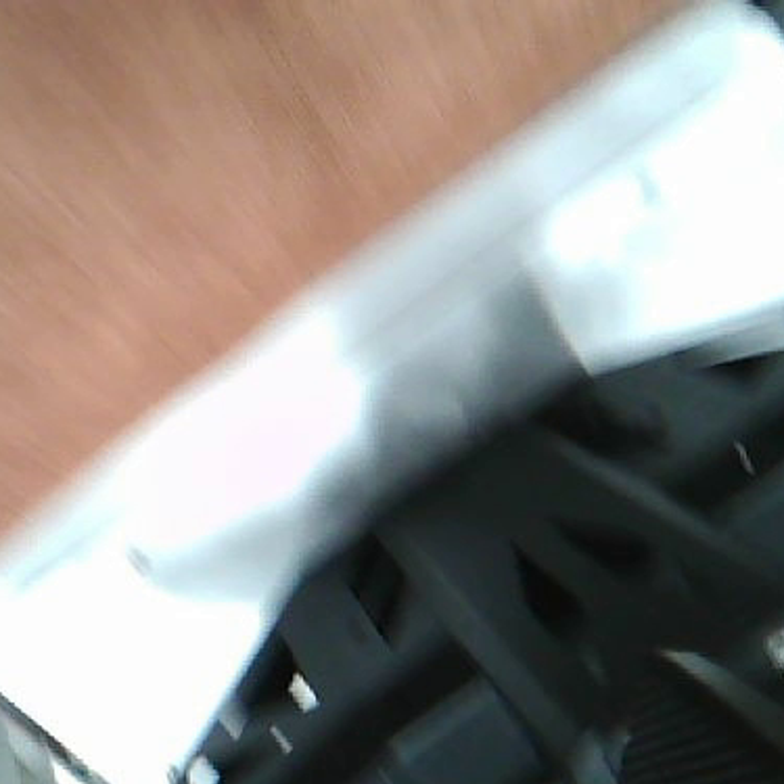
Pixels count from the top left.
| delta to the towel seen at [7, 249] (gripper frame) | 4.3 centimetres to the left / 4.1 centimetres up / 8.7 centimetres forward |
